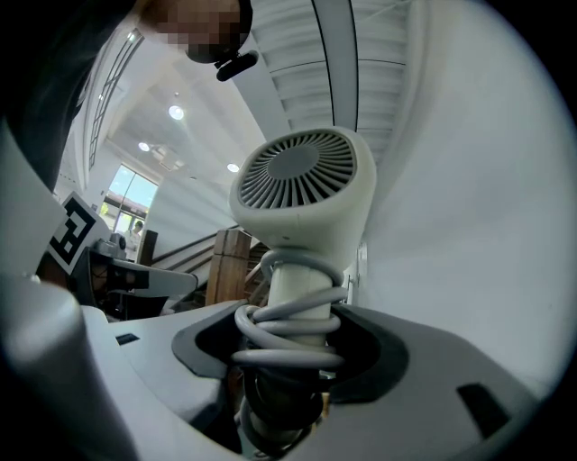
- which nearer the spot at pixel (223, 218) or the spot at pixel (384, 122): The spot at pixel (384, 122)
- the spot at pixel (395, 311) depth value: 1.12 m
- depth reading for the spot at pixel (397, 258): 1.28 m
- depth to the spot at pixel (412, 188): 0.95 m
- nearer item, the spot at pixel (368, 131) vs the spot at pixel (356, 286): The spot at pixel (368, 131)
